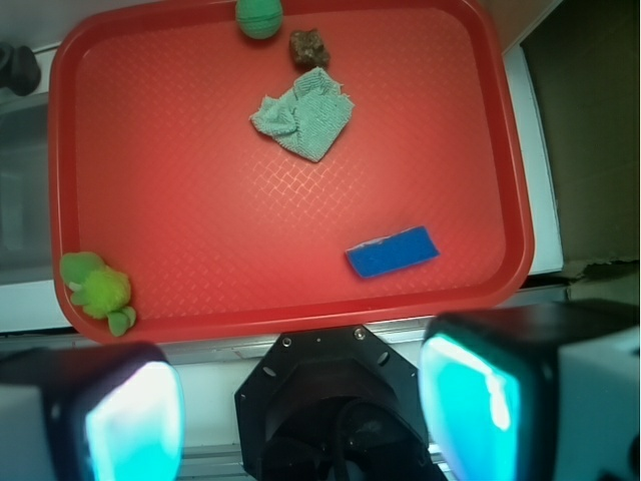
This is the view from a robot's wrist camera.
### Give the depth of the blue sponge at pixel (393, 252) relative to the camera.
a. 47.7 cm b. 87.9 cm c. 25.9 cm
c. 25.9 cm

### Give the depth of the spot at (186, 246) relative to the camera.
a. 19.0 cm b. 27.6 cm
b. 27.6 cm

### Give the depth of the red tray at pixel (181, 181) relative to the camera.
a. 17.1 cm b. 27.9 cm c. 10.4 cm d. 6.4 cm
b. 27.9 cm

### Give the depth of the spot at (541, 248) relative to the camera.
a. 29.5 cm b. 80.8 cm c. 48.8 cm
a. 29.5 cm

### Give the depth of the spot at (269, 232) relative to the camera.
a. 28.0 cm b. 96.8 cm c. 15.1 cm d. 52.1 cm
a. 28.0 cm

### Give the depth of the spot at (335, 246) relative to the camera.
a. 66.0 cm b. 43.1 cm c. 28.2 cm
c. 28.2 cm

